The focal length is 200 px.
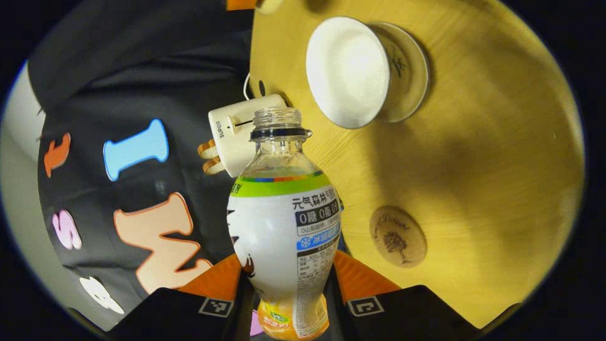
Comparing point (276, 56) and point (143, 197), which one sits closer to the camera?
point (276, 56)

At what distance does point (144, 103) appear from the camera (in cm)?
54.0

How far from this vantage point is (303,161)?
0.099 m

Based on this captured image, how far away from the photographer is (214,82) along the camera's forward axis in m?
0.657

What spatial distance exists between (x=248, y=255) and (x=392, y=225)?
0.192 metres

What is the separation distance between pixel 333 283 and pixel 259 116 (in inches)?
4.27

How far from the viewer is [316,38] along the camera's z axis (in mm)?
134

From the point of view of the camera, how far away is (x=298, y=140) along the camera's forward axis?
3.97 inches

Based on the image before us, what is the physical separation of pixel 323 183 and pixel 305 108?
0.281 metres

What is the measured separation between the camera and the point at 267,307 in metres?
0.101

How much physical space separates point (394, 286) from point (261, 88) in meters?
0.597

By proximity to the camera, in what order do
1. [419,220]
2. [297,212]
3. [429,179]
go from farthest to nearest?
1. [419,220]
2. [429,179]
3. [297,212]

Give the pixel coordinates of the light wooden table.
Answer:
(489, 145)

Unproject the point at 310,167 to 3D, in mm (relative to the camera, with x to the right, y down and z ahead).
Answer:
(4, -2, 98)

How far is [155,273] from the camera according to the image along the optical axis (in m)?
0.415

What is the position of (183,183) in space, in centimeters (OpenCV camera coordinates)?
(-38.7, 5.1, 56.2)

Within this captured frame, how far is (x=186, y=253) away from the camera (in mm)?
488

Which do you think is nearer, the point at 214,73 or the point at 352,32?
the point at 352,32
